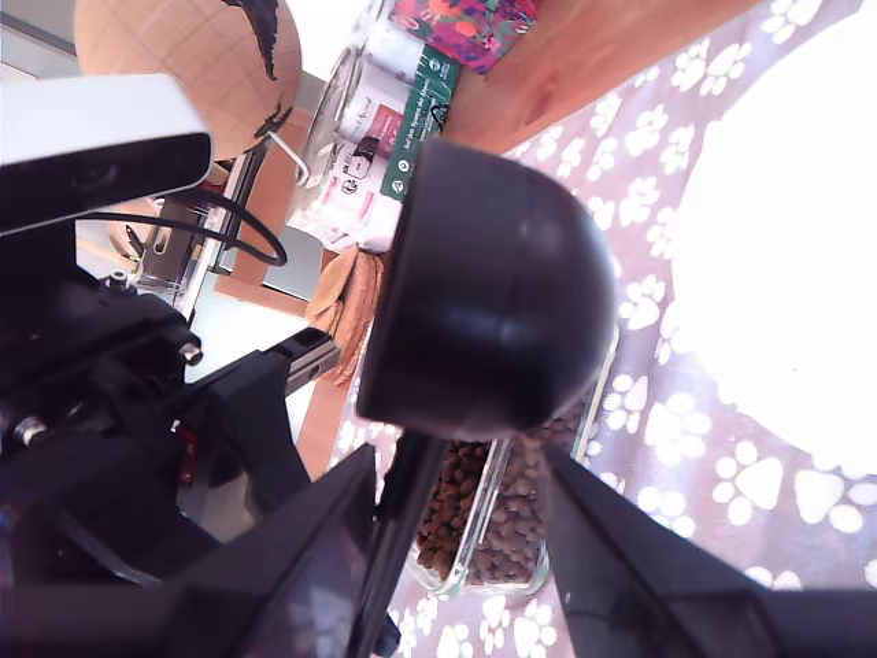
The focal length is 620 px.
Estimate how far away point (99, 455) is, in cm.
13.8
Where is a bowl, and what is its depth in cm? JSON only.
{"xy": [795, 247], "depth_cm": 27.4}
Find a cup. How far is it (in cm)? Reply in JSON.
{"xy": [487, 288], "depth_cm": 8.1}
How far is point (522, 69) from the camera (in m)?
0.616
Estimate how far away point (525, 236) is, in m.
0.084
